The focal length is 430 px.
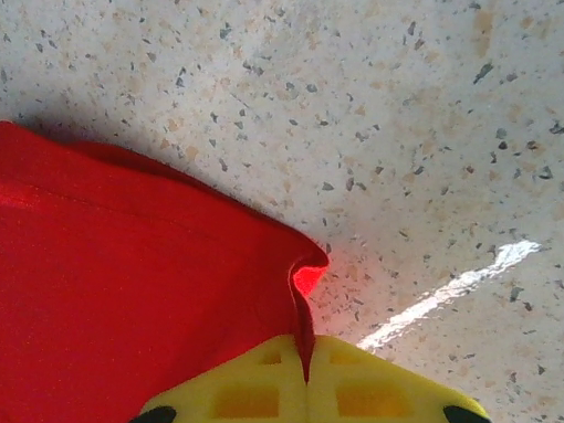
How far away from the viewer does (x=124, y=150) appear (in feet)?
0.412

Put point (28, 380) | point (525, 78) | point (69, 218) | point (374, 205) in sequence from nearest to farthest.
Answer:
point (525, 78) → point (374, 205) → point (69, 218) → point (28, 380)

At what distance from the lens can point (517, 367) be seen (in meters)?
0.105

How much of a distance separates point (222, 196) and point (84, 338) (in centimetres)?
8.0

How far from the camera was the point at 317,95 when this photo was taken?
9.7 cm

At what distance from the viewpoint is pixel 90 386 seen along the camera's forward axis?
162 mm

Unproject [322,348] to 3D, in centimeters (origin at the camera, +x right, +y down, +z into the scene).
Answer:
(0.8, 2.6, 8.4)

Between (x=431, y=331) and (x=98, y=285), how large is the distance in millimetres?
104

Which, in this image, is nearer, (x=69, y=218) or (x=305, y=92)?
(x=305, y=92)

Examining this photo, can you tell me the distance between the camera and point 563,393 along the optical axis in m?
0.103

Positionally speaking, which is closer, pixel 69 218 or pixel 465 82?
pixel 465 82

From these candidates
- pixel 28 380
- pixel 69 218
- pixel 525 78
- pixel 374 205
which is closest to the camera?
pixel 525 78

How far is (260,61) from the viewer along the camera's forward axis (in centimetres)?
9.9

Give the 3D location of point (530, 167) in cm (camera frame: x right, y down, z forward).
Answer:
(5.0, -0.9, 8.5)

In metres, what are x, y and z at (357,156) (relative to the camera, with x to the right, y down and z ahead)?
(0.018, -0.013, 0.099)

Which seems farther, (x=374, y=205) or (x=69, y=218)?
(x=69, y=218)

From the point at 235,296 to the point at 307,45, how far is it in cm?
7.1

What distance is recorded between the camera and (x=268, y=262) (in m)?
0.117

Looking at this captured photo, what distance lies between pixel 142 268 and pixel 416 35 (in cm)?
10.1

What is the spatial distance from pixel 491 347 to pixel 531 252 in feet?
0.094

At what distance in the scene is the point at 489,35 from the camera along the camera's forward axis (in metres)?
0.078

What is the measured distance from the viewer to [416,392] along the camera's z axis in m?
0.067

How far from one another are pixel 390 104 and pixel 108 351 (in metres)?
0.125
